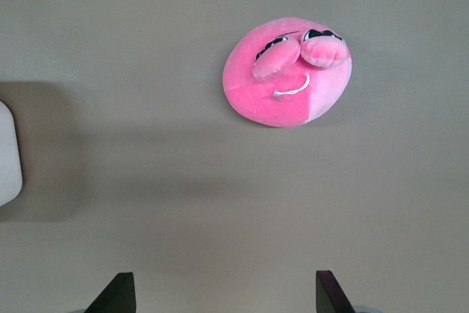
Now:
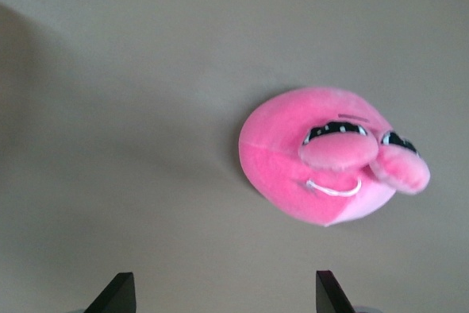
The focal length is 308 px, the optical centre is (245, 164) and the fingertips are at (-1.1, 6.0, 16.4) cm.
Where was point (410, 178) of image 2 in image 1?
[329, 53]
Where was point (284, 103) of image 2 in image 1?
[238, 49]
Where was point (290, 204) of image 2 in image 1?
[274, 116]
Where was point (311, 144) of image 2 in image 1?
[256, 64]
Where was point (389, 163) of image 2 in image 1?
[312, 50]
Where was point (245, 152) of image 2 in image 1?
[230, 96]
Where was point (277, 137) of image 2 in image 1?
[241, 74]
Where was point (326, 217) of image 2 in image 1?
[302, 112]
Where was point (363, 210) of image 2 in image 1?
[326, 95]
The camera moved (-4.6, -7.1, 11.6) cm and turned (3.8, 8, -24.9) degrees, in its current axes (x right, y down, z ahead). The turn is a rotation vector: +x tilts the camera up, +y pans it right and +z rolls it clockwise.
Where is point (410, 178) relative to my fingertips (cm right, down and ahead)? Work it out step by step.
In image 1: (329, 53)
Lens distortion: small
Without the rotation = (329, 53) rotated by (-3.8, -8, 24.9) degrees = (317, 113)
Disparity in x = 317 − 410 = -93 px
Pixels from centre = 317 − 245 = 72 px
Depth = (focal length × move right − pixels from centre × move ahead) / disparity = (308 × (-4.6) − 72 × 11.6) / (-93) = (-1416.8 − 835.2) / (-93) = -2252 / (-93) = 24.2 cm
Right of the camera = (x − centre x) × depth / focal length = (410 − 245) × 24.2 / 308 = 13.0 cm
Down from the camera = (y − centre y) × depth / focal length = (178 − 164) × 24.2 / 308 = 1.1 cm
From the fingertips = (right, down, depth) − fingertips = (13.0, 1.1, 24.2) − (-1.1, 6.0, 16.4) = (14.1, -4.9, 7.8) cm
Would the fingertips close on that exact spot? no
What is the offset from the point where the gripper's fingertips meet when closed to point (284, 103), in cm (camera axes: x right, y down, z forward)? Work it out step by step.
In image 1: (238, 49)
Lens distortion: small
Without the rotation = (238, 49) rotated by (-3.8, -8, 24.9) degrees = (241, 69)
Disparity in x = 241 − 284 = -43 px
Pixels from centre = 241 − 245 = -4 px
Depth = (focal length × move right − pixels from centre × move ahead) / disparity = (308 × (-4.6) − (-4) × 11.6) / (-43) = (-1416.8 − (-46.4)) / (-43) = -1370.4 / (-43) = 31.9 cm
Right of the camera = (x − centre x) × depth / focal length = (284 − 245) × 31.9 / 308 = 4.0 cm
Down from the camera = (y − centre y) × depth / focal length = (103 − 164) × 31.9 / 308 = -6.3 cm
From the fingertips = (right, down, depth) − fingertips = (4.0, -6.3, 31.9) − (-1.1, 6.0, 16.4) = (5.1, -12.3, 15.5) cm
Would the fingertips close on that exact spot? no
